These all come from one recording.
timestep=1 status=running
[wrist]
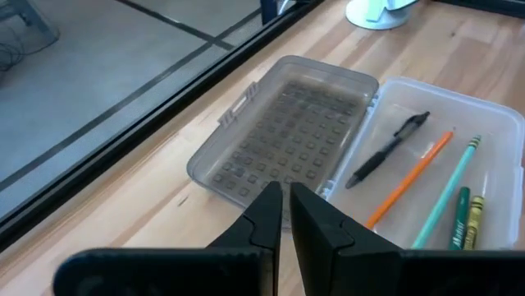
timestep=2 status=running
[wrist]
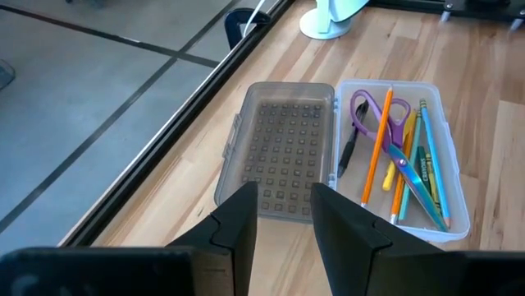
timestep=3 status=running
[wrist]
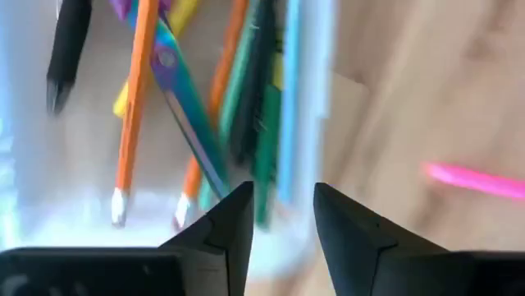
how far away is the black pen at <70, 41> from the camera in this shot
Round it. 12 cm
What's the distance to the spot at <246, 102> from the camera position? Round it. 13 cm
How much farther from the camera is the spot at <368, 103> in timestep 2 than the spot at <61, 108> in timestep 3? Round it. 27 cm
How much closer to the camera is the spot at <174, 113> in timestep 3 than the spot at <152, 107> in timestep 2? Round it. 167 cm
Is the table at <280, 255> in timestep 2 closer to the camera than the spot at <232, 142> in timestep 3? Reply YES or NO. NO
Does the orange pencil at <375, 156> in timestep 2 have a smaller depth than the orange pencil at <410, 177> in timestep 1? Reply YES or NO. NO
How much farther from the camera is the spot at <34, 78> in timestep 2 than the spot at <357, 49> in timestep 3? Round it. 205 cm
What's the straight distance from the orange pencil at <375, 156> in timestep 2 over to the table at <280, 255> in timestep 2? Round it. 16 cm
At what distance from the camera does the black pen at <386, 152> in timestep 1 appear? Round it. 27 cm
